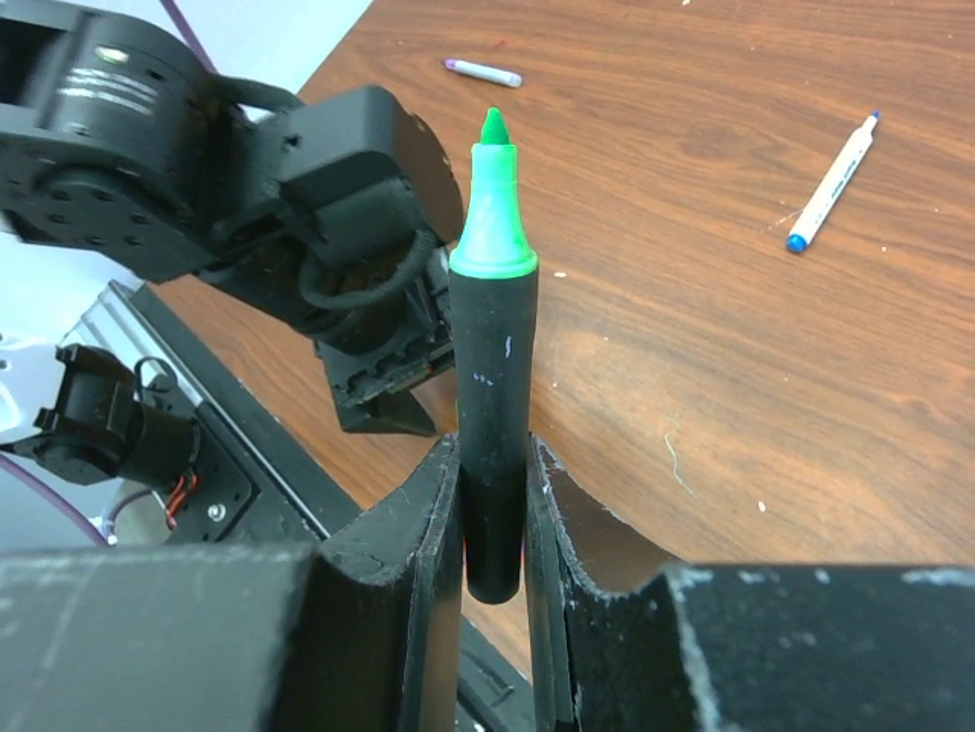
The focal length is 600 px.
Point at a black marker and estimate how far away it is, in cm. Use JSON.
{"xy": [497, 366], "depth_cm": 10.7}
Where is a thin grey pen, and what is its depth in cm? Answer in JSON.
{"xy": [482, 73], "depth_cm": 56.6}
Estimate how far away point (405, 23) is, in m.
0.667
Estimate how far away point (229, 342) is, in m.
0.577
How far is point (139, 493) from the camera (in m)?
0.538
